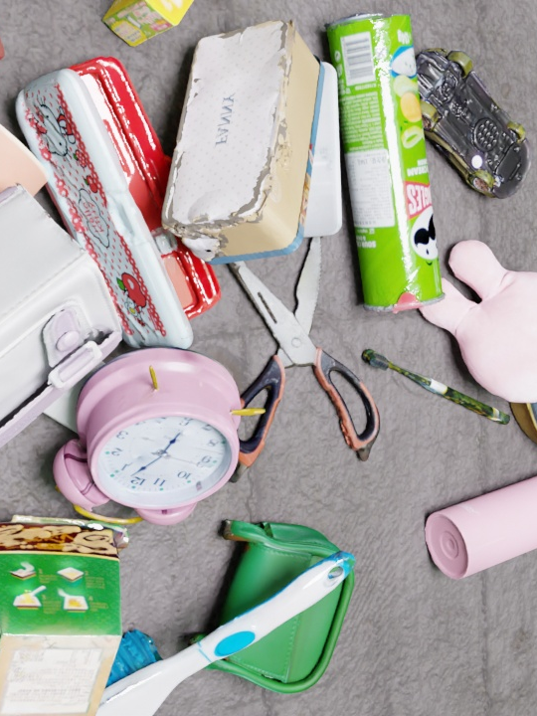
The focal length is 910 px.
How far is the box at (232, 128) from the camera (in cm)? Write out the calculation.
Edge pixels: (255, 24), (230, 262)
Actual size across the line of sight ~ 17.1 cm
Size in pixels = sqrt((255 - 230)**2 + (262 - 24)**2) = 239 px
Depth = focal length * actual size / size in pixels = 910 * 17.1 / 239 = 65.1 cm
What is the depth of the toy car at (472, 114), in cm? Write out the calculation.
Edge pixels: (416, 54), (518, 187)
Actual size across the line of sight ~ 14.8 cm
Size in pixels = sqrt((518 - 416)**2 + (187 - 54)**2) = 168 px
Depth = focal length * actual size / size in pixels = 910 * 14.8 / 168 = 80.2 cm
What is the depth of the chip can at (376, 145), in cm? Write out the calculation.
Edge pixels: (366, 15), (406, 309)
Actual size across the line of sight ~ 24.6 cm
Size in pixels = sqrt((406 - 366)**2 + (309 - 15)**2) = 297 px
Depth = focal length * actual size / size in pixels = 910 * 24.6 / 297 = 75.4 cm
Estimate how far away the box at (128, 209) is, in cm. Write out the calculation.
Edge pixels: (51, 71), (189, 347)
Actual size across the line of sight ~ 21.6 cm
Size in pixels = sqrt((189 - 51)**2 + (347 - 71)**2) = 309 px
Depth = focal length * actual size / size in pixels = 910 * 21.6 / 309 = 63.6 cm
